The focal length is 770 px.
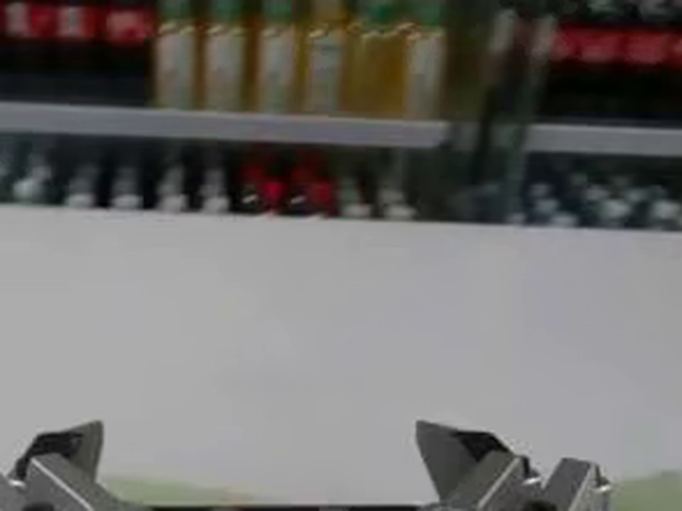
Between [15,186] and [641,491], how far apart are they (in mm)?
1043

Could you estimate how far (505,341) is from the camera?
493 mm

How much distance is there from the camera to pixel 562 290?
0.562 m

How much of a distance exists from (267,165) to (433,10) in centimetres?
34.5

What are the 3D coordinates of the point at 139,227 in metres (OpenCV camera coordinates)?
(-0.154, -0.021, 0.566)

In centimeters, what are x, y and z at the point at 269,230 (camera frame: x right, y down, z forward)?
(-5.7, -2.0, 59.0)

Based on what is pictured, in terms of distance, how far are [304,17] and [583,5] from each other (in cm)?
40.3

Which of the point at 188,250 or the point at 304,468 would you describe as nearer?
the point at 304,468

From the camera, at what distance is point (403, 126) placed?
1.141 metres

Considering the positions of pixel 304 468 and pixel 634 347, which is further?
pixel 634 347

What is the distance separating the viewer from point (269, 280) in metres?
0.521

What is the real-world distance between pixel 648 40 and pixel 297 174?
54.7cm

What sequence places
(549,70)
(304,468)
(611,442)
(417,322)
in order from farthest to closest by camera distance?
(549,70) → (417,322) → (611,442) → (304,468)

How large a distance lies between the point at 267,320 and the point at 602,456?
19.8 cm

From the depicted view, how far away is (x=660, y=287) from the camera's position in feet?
1.919

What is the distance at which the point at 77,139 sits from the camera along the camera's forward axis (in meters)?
1.286

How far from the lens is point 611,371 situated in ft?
1.575

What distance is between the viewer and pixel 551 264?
59.7 centimetres

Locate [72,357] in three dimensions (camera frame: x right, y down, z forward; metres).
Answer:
(-0.151, 0.057, 0.413)

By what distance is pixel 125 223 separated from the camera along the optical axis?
57.1 centimetres

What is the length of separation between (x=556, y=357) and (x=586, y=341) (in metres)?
0.033

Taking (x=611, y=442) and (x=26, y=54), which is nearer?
(x=611, y=442)

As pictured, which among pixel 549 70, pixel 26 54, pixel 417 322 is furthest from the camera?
pixel 549 70
